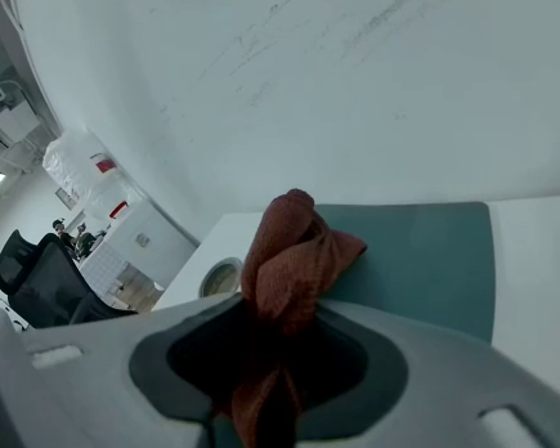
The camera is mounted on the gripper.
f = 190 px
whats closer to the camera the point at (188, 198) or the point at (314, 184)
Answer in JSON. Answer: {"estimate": "point at (314, 184)"}
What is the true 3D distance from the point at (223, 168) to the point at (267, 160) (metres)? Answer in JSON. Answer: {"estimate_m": 0.098}
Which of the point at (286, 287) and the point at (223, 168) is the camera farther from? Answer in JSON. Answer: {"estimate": "point at (223, 168)"}
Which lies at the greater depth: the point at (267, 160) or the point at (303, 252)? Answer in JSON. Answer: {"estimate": "point at (267, 160)"}
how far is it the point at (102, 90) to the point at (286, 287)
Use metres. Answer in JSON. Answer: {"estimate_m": 0.594}
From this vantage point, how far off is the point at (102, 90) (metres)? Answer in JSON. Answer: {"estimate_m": 0.294}
